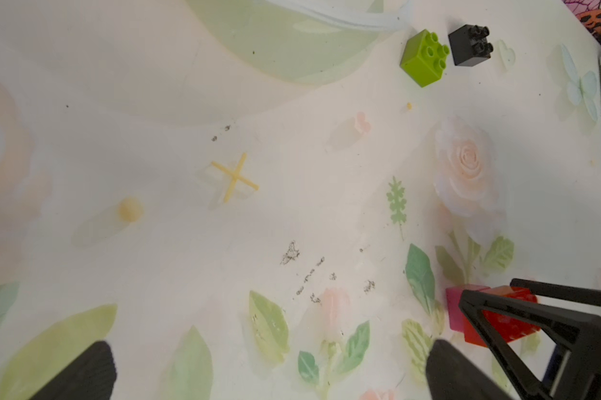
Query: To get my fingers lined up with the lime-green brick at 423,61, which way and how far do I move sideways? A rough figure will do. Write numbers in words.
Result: thirteen centimetres to the right
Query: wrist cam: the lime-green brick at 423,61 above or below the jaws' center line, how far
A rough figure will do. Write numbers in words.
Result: five centimetres up
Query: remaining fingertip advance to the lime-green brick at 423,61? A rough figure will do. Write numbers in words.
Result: twenty-three centimetres
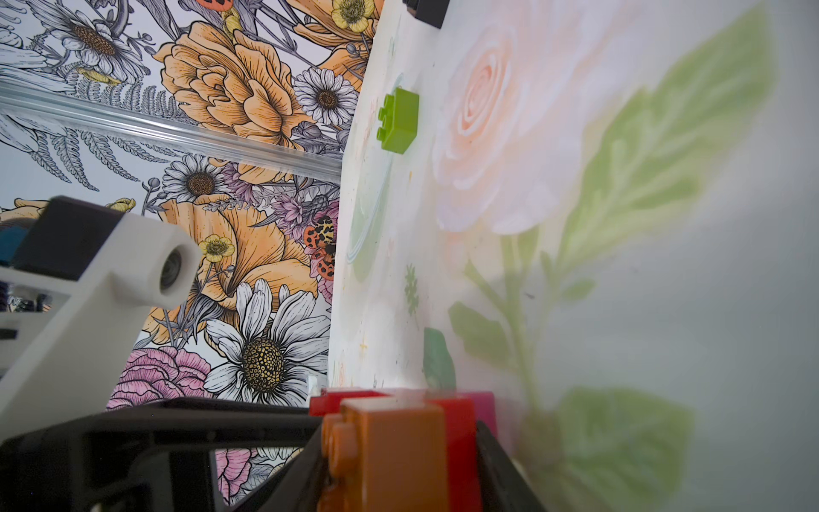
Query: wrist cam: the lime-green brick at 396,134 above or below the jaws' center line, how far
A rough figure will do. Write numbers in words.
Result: seven centimetres up
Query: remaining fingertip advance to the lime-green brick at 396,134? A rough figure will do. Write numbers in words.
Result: eighteen centimetres
